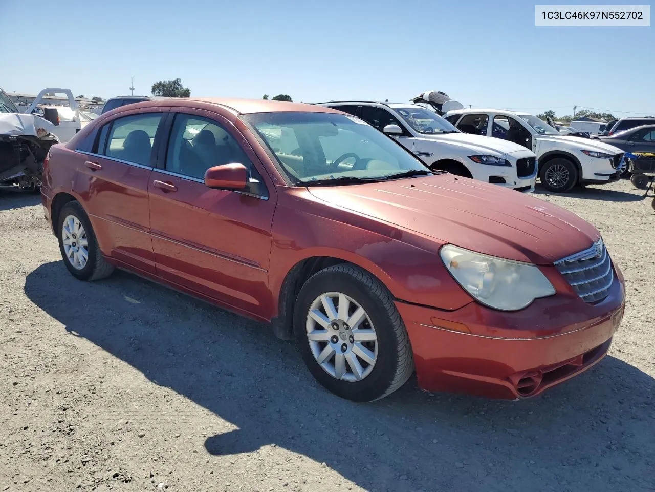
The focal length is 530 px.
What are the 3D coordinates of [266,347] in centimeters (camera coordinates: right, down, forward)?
(-44, 72, 380)

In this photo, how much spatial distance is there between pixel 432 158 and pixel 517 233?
6115 mm

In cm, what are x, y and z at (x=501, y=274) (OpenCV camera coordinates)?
(87, 14, 264)

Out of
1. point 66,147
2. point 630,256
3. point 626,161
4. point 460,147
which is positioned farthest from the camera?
point 626,161

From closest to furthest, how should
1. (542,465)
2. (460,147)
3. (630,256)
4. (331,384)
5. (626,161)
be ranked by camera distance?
(542,465) → (331,384) → (630,256) → (460,147) → (626,161)

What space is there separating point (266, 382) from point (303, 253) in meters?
0.87

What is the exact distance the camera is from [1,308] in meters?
4.37

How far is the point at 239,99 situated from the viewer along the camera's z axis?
162 inches

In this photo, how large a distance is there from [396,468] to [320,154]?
7.04ft

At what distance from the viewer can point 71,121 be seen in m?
11.6

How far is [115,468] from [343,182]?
6.80ft

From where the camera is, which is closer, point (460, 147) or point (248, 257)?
point (248, 257)

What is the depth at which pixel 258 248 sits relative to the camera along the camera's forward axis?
10.9 feet

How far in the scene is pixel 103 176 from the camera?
4.39 metres

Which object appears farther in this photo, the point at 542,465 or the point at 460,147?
the point at 460,147

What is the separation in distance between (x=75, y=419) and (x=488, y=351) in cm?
222

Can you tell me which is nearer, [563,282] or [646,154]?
[563,282]

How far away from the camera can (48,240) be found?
6473 mm

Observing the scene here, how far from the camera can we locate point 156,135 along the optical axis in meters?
4.10

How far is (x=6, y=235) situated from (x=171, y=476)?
5.48 m

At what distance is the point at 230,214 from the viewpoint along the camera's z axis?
3.44 meters

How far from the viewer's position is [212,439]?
108 inches

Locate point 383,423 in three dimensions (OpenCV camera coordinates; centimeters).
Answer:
(31, 97, 292)
